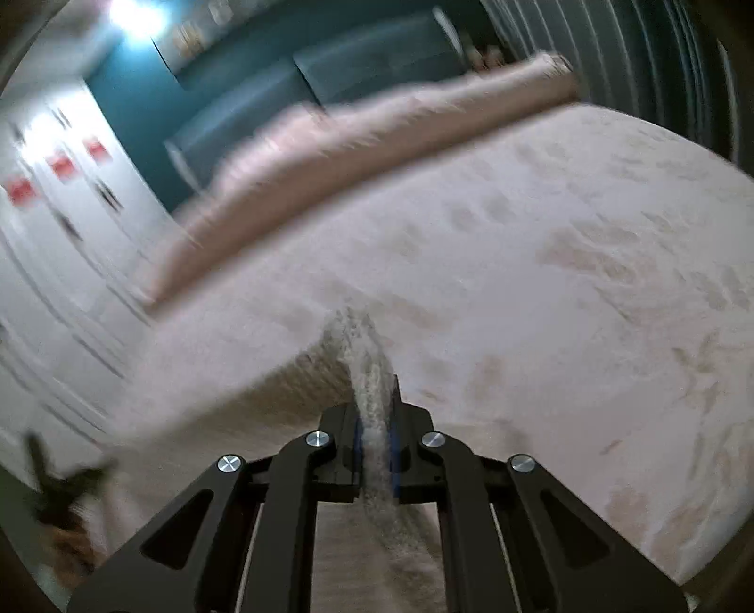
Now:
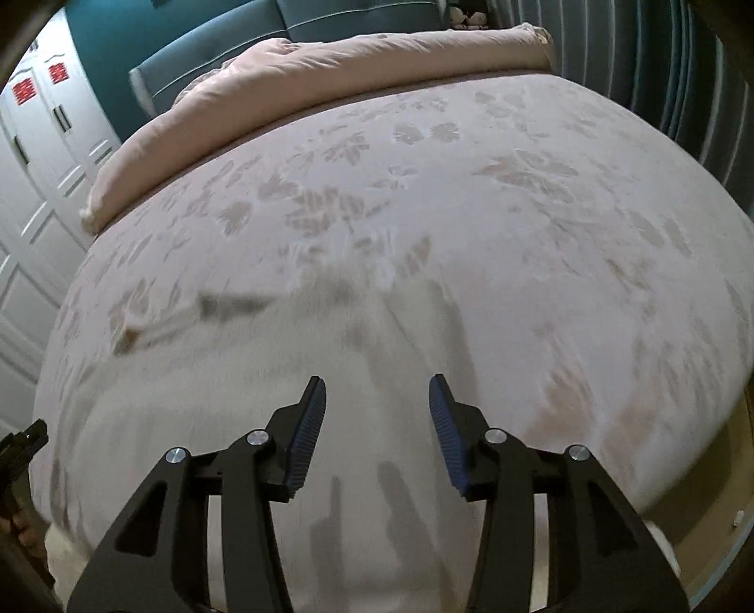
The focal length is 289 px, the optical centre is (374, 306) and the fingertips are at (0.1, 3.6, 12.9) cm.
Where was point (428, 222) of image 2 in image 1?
[499, 334]
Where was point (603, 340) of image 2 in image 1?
[665, 445]
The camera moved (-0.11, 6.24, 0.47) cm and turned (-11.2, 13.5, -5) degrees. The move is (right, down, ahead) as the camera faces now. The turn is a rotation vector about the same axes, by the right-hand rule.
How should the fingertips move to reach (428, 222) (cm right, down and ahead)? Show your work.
Match in image 1: (499, 334)
Lens distortion: too large to triangulate
Estimated depth ≈ 25.7 cm
Right of the camera ≈ 5.0 cm
Down from the camera ≈ -7.7 cm
Offset = (right, down, depth) − fingertips = (5.0, -7.7, 25.7) − (0.1, 3.6, 12.9) = (4.9, -11.3, 12.8) cm
Between the fingers? no
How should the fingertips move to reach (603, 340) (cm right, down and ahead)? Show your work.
Match in image 1: (665, 445)
Lens distortion: too large to triangulate
Estimated depth ≈ 16.0 cm
Right of the camera ≈ 16.7 cm
Down from the camera ≈ 2.5 cm
Offset = (right, down, depth) − fingertips = (16.7, 2.5, 16.0) − (0.1, 3.6, 12.9) = (16.6, -1.1, 3.1) cm
Between the fingers? no
